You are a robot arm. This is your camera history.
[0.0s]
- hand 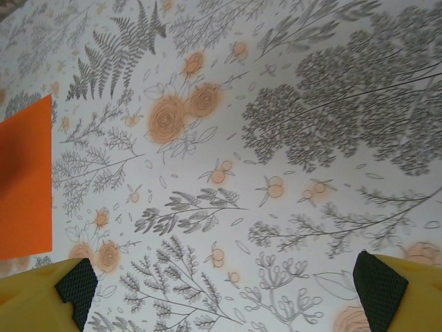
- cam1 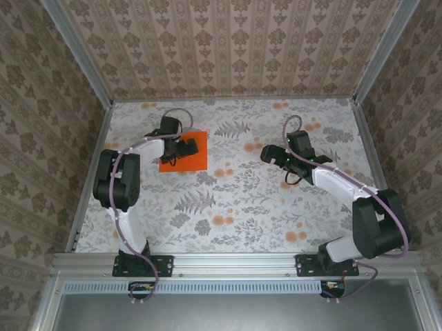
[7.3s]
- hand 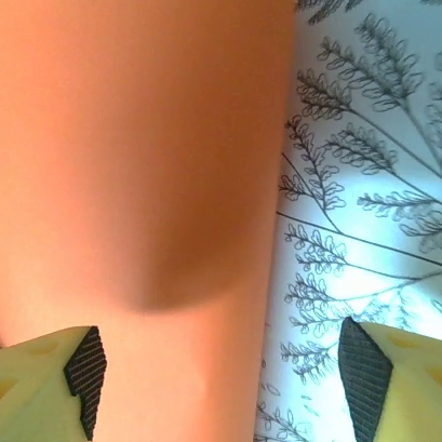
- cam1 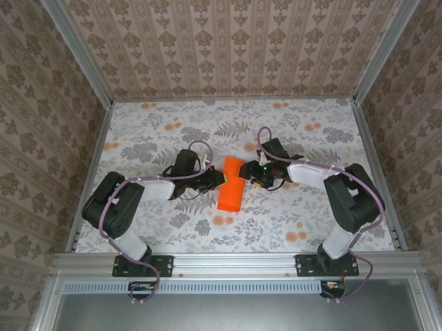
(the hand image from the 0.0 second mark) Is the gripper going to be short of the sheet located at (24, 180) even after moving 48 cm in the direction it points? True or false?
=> False
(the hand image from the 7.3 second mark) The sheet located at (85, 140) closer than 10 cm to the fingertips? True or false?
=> True
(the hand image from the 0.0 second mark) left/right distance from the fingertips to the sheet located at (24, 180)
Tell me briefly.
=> Approximately 25.5 cm to the left.
